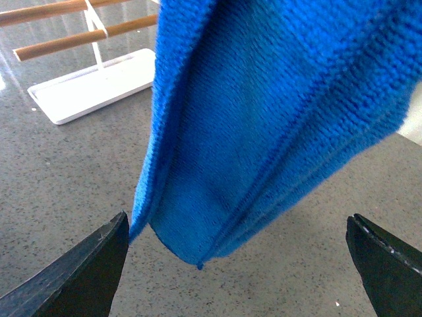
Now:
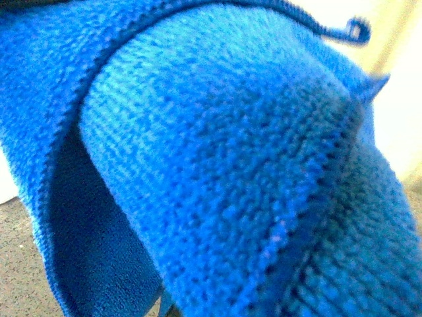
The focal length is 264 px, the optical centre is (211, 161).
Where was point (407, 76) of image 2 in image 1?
out of view
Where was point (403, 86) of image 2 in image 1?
out of view
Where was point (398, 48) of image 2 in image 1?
out of view
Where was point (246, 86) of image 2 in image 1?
out of view
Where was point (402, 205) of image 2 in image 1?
out of view
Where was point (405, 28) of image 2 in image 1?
out of view
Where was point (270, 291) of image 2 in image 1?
on the gripper
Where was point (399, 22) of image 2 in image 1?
out of view
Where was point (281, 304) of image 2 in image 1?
on the gripper
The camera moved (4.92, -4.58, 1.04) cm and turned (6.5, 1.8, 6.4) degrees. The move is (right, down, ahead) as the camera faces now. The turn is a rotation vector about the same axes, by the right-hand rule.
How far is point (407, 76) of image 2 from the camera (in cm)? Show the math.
Match in image 1: out of view, so can't triangulate
Depth ~ 38.1 cm
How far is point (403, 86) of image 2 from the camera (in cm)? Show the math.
Match in image 1: out of view, so can't triangulate
Depth ~ 39.1 cm
